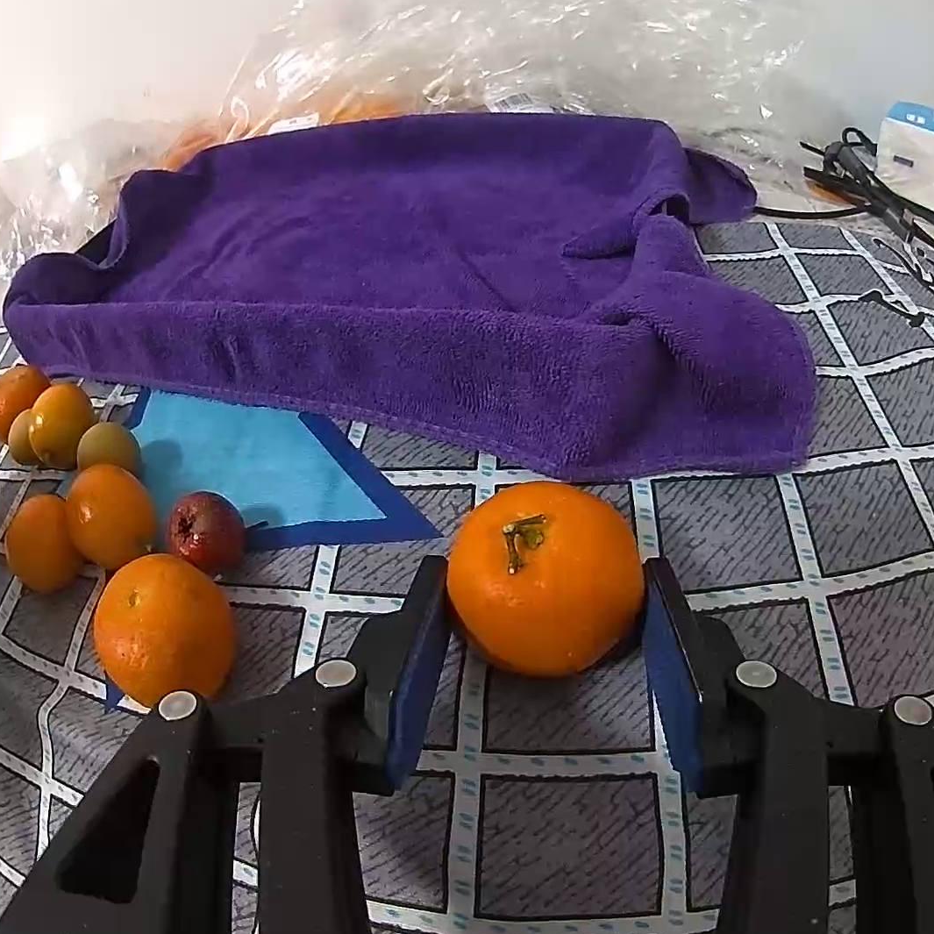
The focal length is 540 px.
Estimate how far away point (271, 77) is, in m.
0.327
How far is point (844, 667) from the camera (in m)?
0.106
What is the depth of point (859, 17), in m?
0.306
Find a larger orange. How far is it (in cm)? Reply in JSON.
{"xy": [542, 563], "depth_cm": 9.5}
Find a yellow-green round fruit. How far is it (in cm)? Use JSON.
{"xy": [113, 444], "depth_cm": 13.9}
